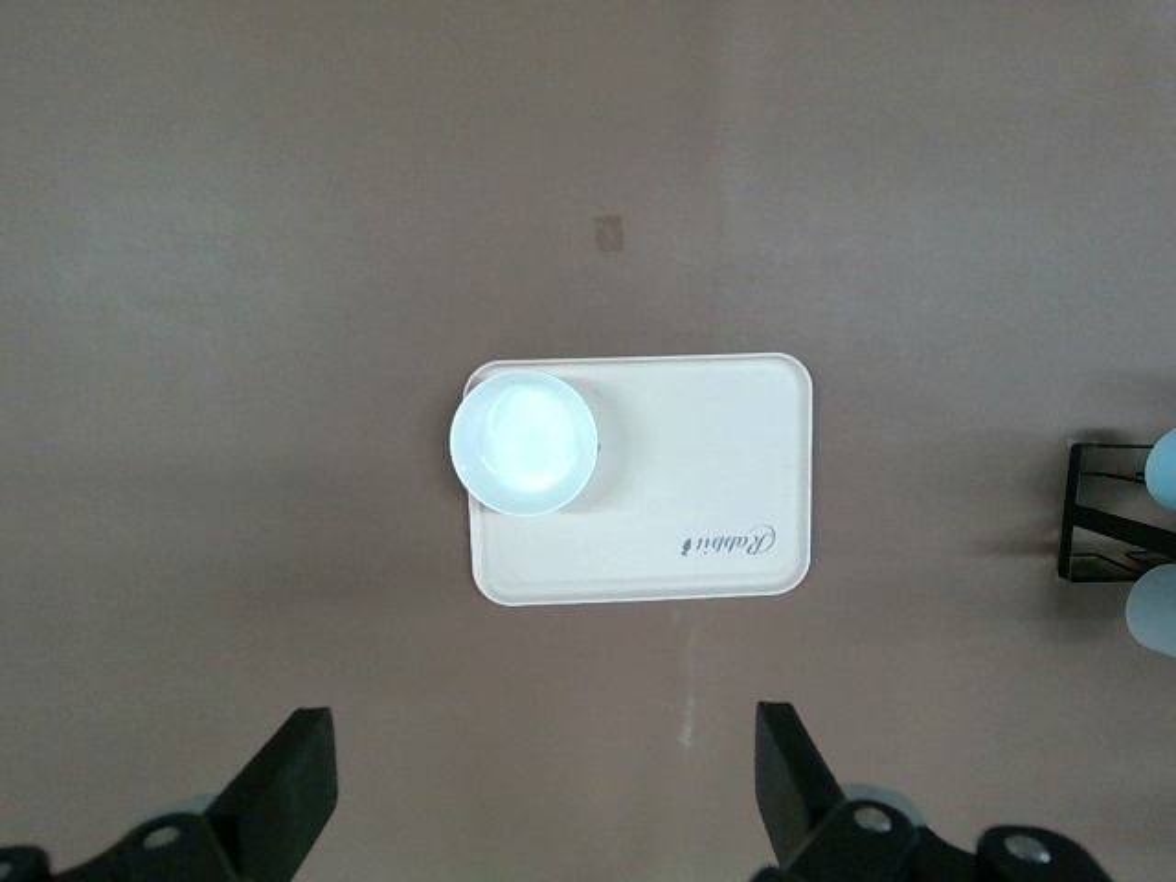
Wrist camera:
is the smooth light blue cup at (524,427) over 20 cm wide
(a) No (b) Yes
(a) No
What distance is the smooth light blue cup at (524,427) from the camera at?
(a) 128.2 cm (b) 60.9 cm
(b) 60.9 cm
